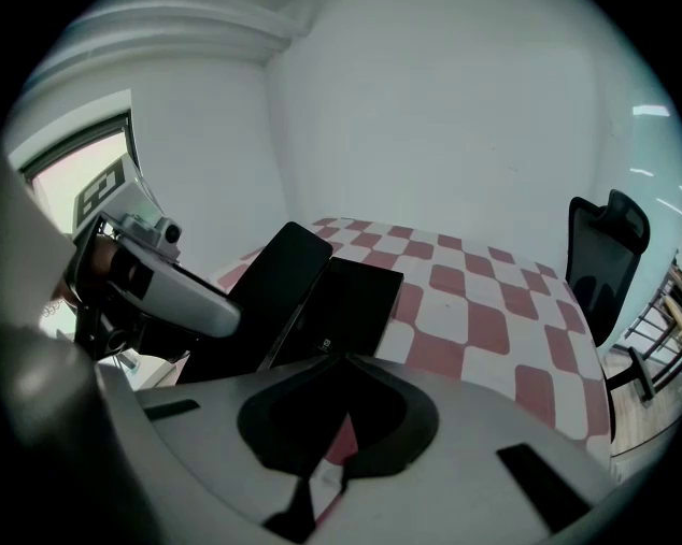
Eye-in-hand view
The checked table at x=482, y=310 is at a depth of 202 millimetres.
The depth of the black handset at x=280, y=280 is 114 millimetres.
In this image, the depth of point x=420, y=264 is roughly 311 millimetres.
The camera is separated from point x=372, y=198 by 1009 millimetres.
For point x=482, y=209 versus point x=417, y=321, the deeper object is point x=482, y=209.
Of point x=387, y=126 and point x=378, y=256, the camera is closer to point x=378, y=256.
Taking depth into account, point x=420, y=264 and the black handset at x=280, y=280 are 285 millimetres apart.
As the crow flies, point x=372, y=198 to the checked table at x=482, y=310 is 977 millimetres.
